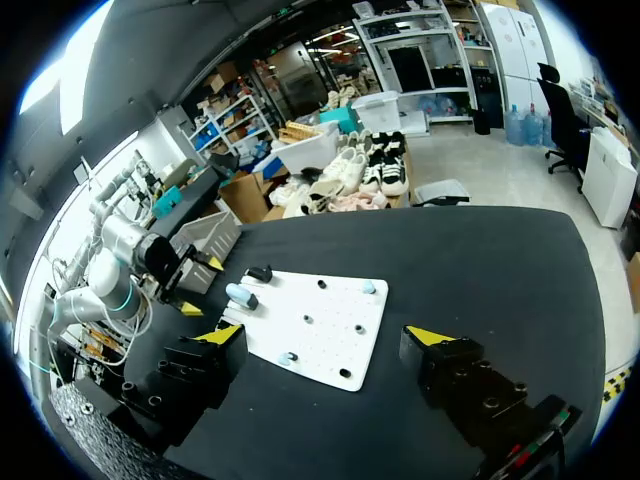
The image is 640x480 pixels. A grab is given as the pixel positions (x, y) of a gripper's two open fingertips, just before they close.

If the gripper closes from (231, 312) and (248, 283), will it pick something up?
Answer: Yes

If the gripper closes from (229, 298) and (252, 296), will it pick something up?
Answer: No

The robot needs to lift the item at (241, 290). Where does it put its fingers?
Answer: [[239, 310], [251, 289]]

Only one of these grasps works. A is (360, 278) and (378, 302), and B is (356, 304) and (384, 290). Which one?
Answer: A

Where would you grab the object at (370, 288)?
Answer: [[363, 278], [378, 300]]

